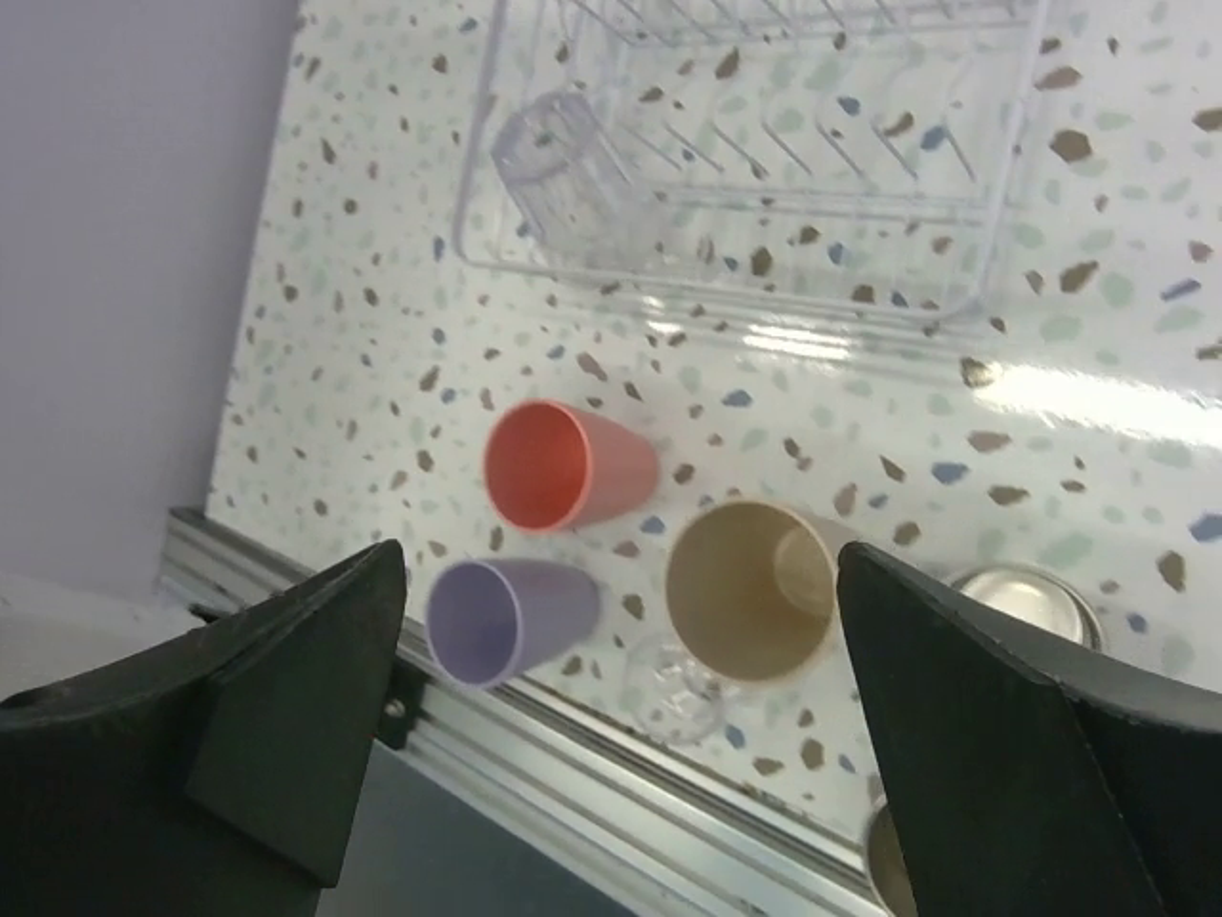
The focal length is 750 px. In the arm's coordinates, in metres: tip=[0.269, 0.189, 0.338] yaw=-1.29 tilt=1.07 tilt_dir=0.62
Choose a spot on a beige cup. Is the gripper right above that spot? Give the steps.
Beige cup: at (753, 610)
Going straight down, the gripper lands at: (915, 549)
Offset right in the picture ≈ -0.074 m
Offset up in the picture ≈ -0.033 m
Picture right, in the arm's axes = (cos(yaw), sin(yaw)) = (cos(-1.29), sin(-1.29)) = (0.277, -0.961)
Picture up, in the arm's axes = (-sin(yaw), cos(yaw)) = (0.961, 0.277)
Move = offset right × picture right + offset up × picture up = -0.074 × (0.277, -0.961) + (-0.033) × (0.961, 0.277) = (-0.052, 0.062) m
New position = tip + move = (0.269, 0.189) + (-0.052, 0.062) = (0.217, 0.251) m
Length of the move = √((-0.052)² + 0.062²) = 0.081 m
Lined up (within 0.02 m)? 0.081 ≥ 0.02, so no
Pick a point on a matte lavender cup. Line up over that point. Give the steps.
Matte lavender cup: at (499, 616)
Going straight down, the gripper lands at: (915, 549)
Offset right in the picture ≈ -0.257 m
Offset up in the picture ≈ -0.046 m
Picture right, in the arm's axes = (cos(yaw), sin(yaw)) = (cos(-1.29), sin(-1.29)) = (0.277, -0.961)
Picture up, in the arm's axes = (-sin(yaw), cos(yaw)) = (0.961, 0.277)
Move = offset right × picture right + offset up × picture up = -0.257 × (0.277, -0.961) + (-0.046) × (0.961, 0.277) = (-0.115, 0.234) m
New position = tip + move = (0.269, 0.189) + (-0.115, 0.234) = (0.154, 0.423) m
Length of the move = √((-0.115)² + 0.234²) = 0.261 m
Lined up to begin with (within 0.02 m)? 0.261 ≥ 0.02, so no
